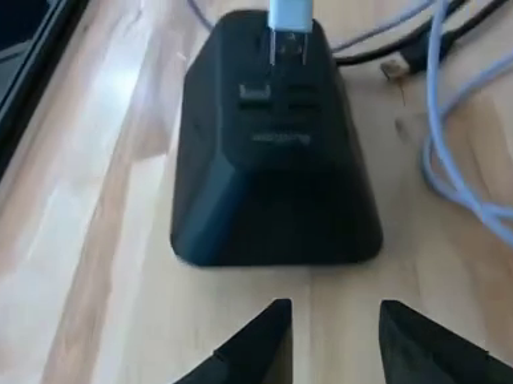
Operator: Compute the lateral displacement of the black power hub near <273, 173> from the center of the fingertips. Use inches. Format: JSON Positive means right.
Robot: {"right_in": -0.7}
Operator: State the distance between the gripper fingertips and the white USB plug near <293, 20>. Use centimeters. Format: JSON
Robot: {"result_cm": 11.1}
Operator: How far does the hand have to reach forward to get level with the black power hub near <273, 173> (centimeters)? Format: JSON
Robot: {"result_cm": 4.8}
